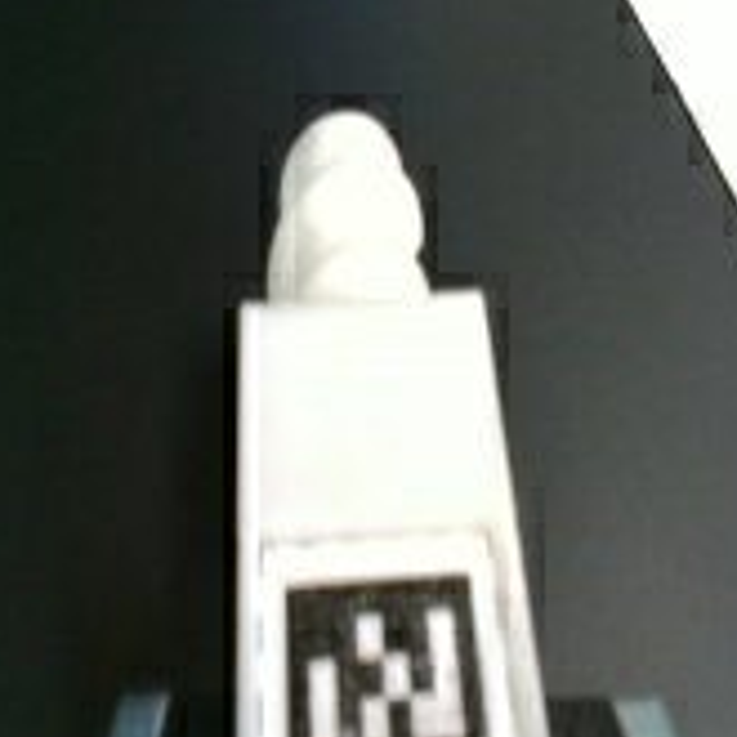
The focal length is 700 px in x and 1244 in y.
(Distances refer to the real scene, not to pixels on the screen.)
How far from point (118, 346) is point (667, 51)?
0.14 metres

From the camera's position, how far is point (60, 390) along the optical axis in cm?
11.1

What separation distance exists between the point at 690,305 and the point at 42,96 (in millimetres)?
130

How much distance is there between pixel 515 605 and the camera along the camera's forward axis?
0.07 m

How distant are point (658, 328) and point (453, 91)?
51 mm

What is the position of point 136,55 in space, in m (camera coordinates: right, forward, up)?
(-0.047, 0.142, 0.036)

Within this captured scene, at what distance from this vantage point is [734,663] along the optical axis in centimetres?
11.8

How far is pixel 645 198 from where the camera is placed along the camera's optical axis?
6.14 inches

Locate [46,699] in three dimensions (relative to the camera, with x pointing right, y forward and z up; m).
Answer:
(-0.043, 0.094, -0.025)

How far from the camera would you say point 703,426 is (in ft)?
0.44

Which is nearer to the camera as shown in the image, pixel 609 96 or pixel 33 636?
pixel 33 636

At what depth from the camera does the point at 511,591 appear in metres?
0.07

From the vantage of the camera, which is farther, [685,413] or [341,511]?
[685,413]

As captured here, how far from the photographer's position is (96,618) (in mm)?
99

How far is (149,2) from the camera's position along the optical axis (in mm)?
149

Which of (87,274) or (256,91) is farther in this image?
(256,91)

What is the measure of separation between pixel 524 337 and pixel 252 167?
55 mm
